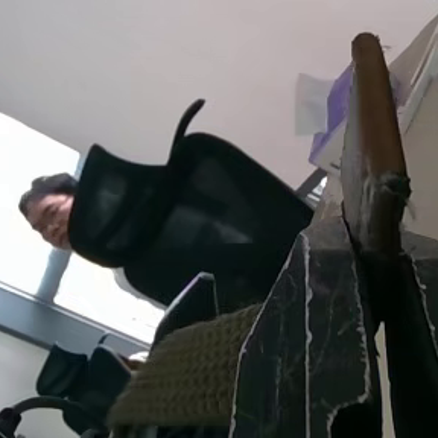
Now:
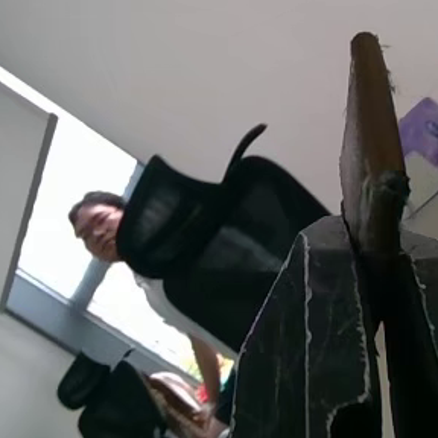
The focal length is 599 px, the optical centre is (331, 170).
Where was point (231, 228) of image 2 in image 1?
[185, 207]
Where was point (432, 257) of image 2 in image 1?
on the gripper
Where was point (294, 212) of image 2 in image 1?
[247, 186]
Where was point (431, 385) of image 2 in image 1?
on the gripper
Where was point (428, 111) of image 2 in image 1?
hidden
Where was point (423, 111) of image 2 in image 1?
hidden
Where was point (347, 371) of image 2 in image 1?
on the gripper
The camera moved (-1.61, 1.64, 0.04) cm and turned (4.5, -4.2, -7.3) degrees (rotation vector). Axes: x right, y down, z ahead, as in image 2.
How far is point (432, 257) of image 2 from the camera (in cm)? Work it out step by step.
In image 1: it moves with the camera, so can't triangulate
Depth ≈ 7.7 cm
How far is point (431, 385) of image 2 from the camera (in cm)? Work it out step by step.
In image 1: it moves with the camera, so can't triangulate
Depth ≈ 6.2 cm
